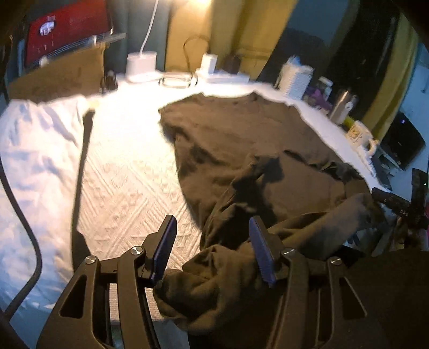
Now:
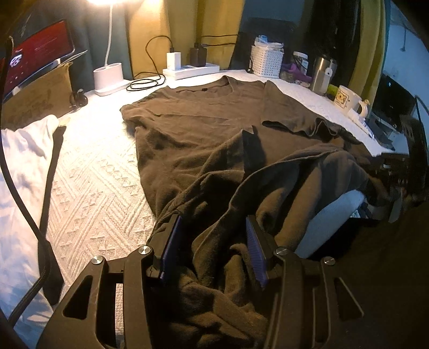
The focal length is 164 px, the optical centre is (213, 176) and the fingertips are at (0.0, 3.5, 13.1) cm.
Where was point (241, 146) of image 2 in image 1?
[263, 171]
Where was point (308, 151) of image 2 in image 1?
[317, 186]
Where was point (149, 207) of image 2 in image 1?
[189, 216]
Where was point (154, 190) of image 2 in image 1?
[196, 202]
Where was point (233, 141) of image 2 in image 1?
[258, 165]
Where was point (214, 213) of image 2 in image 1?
[242, 231]
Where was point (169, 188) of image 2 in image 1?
[208, 202]
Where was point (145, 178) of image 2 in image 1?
[187, 189]
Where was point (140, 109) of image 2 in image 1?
[181, 116]
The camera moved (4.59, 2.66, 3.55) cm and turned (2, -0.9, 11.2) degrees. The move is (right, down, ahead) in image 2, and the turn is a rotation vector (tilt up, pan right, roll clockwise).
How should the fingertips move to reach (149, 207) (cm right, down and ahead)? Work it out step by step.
Match in image 1: (189, 216)
Lens distortion: too large to triangulate
Depth ≈ 14.9 cm
Right of the camera ≈ -6.2 cm
Down from the camera ≈ 3.0 cm
From the fingertips = (right, down, depth) - fingertips = (-6.2, 3.0, 14.9) - (0.0, 3.5, 13.1) = (-6.2, -0.5, 1.8) cm
Between the fingers? no
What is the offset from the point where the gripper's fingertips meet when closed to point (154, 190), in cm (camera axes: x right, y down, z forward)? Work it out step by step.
Match in image 1: (196, 202)
Lens distortion: small
With the camera's turn undone = (196, 202) rotated by (-2, 0.9, -11.2) degrees = (204, 210)
Shift in x = 204 - 154 = 50 px
Pixels from centre = 204 - 213 = -9 px
Depth = (focal length × move right - pixels from centre × move ahead) / shift = (164 × 4.59 - (-9) × 3.55) / 50 = (752.76 - (-31.95)) / 50 = 784.71 / 50 = 15.7 cm
Right of the camera ≈ -5.9 cm
Down from the camera ≈ 1.3 cm
From the fingertips = (right, down, depth) - fingertips = (-5.9, 1.3, 15.7) - (0.0, 3.5, 13.1) = (-5.9, -2.2, 2.6) cm
Between the fingers? no
